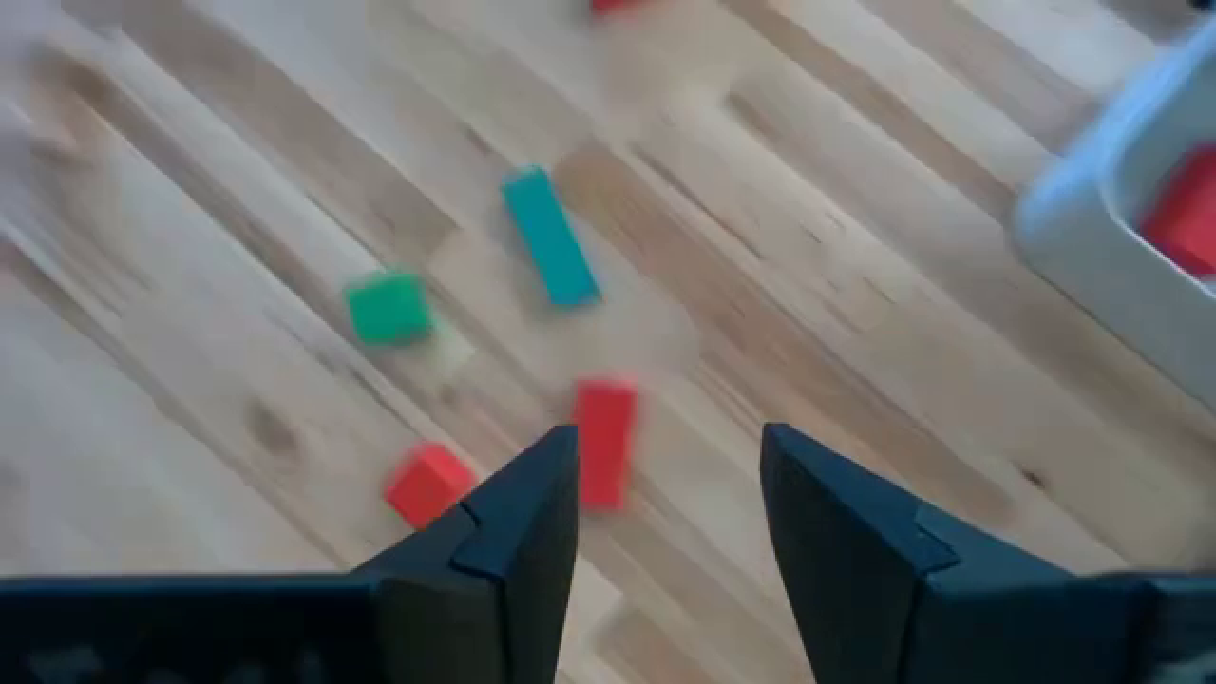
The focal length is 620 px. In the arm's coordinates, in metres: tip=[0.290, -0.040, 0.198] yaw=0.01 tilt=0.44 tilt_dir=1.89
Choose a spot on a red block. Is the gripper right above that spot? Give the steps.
Red block: pixel (607, 443)
Going straight down, the gripper lands at: (697, 403)
Error right in the picture: about -0.045 m
Error up in the picture: about -0.021 m
Picture right, in the arm's axes = (cos(yaw), sin(yaw)) = (cos(0.01), sin(0.01)) = (1.000, 0.010)
Picture up, in the arm's axes = (-sin(yaw), cos(yaw)) = (-0.010, 1.000)
Move = error right * picture right + error up * picture up = -0.045 * (1.000, 0.010) + (-0.021) * (-0.010, 1.000) = (-0.045, -0.021) m
Target = tip + move = (0.290, -0.040) + (-0.045, -0.021) = (0.245, -0.061) m
Length of the move = sqrt((-0.045)^2 + (-0.021)^2) = 0.050 m
Lined up (within 0.02 m)? 0.050 >= 0.02, so no
